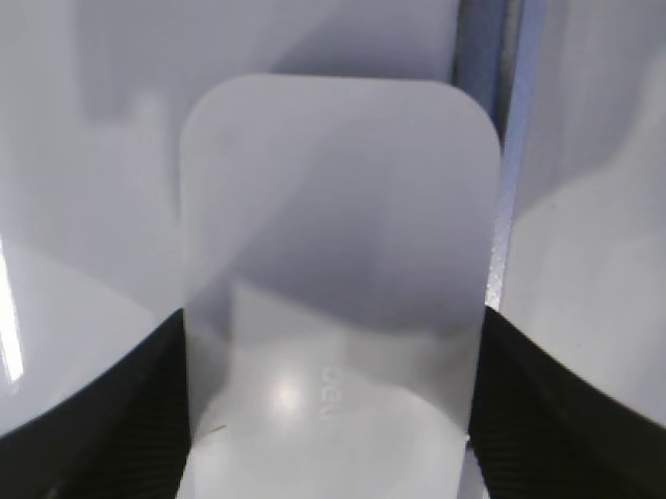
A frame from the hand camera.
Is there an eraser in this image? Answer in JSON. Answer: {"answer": true}
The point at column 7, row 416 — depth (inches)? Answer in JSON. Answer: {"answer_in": 6.0}
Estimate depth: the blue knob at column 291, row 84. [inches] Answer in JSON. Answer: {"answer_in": null}
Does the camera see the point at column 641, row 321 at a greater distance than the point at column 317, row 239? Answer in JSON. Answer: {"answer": true}
